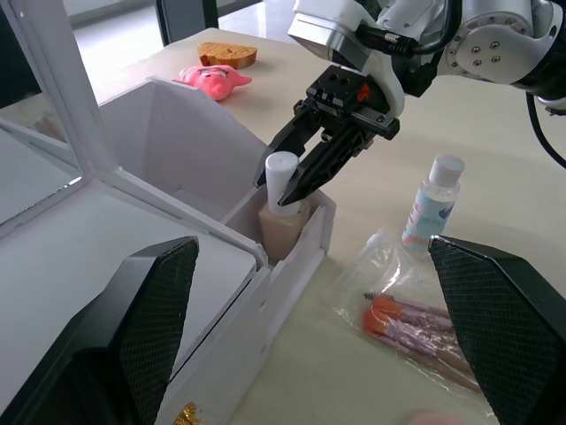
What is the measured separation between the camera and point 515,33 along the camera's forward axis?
0.735 ft

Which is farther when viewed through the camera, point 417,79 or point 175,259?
point 417,79

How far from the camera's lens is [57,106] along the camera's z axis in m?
0.174

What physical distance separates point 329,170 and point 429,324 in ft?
0.476

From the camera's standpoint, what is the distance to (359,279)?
30.7cm

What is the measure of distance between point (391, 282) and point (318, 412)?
126 millimetres

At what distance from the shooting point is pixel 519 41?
226 mm

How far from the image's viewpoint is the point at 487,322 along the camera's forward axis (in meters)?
0.074

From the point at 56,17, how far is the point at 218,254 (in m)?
0.128

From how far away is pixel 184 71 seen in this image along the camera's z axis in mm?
559

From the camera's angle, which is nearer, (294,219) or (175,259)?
(175,259)

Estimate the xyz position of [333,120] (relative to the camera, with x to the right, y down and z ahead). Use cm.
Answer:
(3.8, -6.7, 25.6)

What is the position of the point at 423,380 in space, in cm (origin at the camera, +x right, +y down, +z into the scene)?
(10.1, 12.1, 24.7)

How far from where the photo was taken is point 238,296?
16.8 centimetres

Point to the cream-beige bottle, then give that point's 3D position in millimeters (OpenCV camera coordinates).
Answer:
[280, 216], at (-1, 3, 262)

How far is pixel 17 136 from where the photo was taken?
0.665ft

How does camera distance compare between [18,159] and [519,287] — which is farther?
[18,159]

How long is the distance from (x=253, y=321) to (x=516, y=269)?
0.475ft
